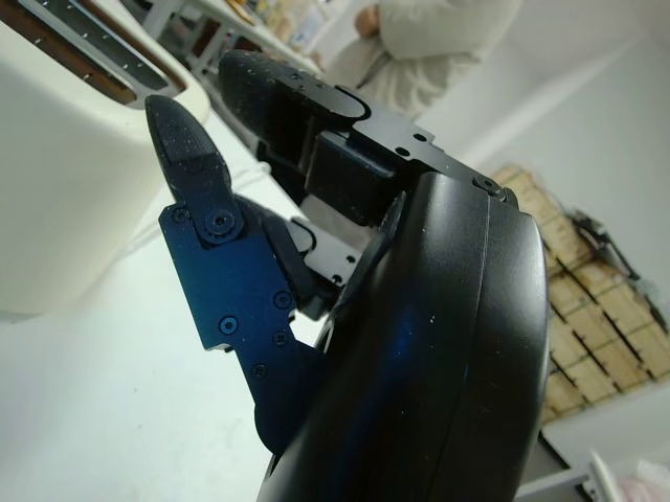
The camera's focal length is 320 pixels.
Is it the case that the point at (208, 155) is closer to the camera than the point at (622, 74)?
yes
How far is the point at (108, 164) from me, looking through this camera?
14.3 centimeters.
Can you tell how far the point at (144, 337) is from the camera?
Close to 25.9 centimeters.
